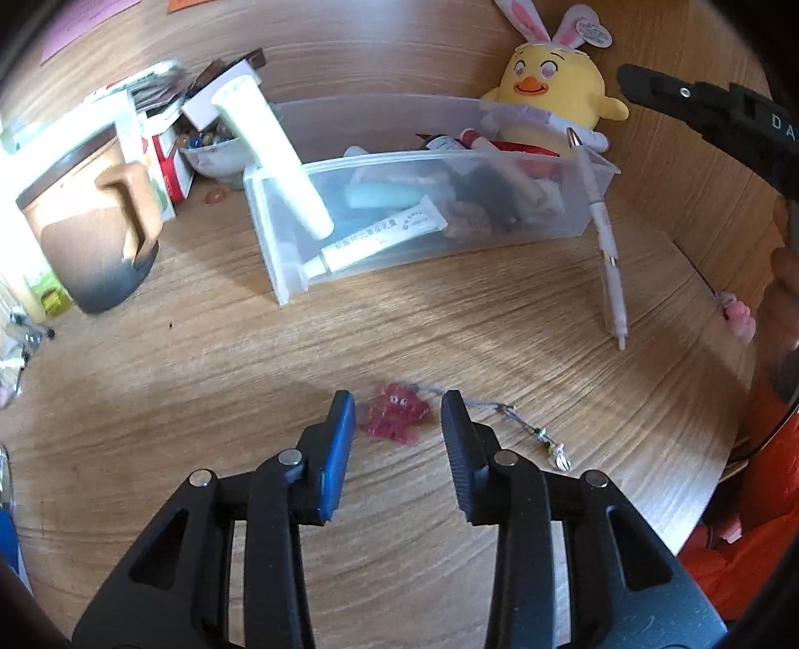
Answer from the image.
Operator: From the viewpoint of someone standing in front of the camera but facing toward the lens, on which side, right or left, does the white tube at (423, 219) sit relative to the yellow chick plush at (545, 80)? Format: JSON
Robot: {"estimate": "right"}
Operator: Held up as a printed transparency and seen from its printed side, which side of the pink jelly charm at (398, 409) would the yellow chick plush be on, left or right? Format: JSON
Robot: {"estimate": "right"}
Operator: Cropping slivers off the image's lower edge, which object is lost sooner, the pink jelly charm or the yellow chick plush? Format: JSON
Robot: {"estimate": "the pink jelly charm"}
